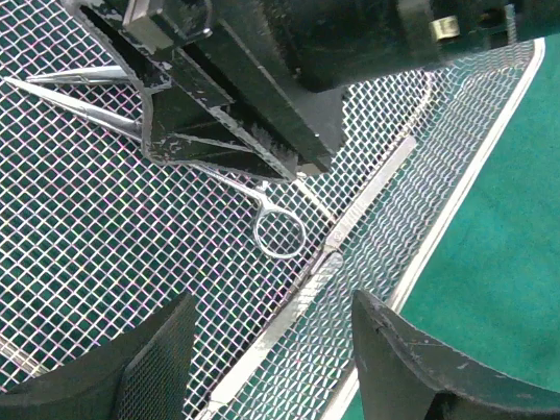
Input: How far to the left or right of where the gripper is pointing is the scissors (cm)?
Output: left: 8.1
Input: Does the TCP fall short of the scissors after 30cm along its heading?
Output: no
